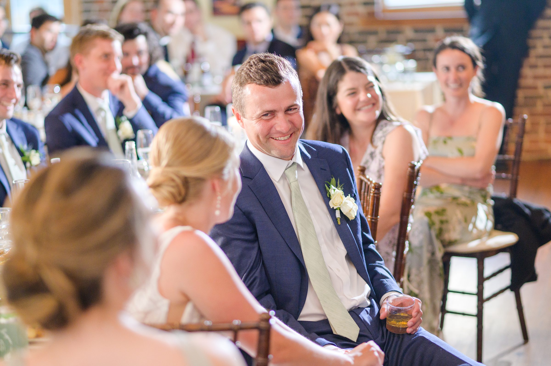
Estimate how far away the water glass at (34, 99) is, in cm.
478.9
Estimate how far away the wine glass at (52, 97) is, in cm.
495.7
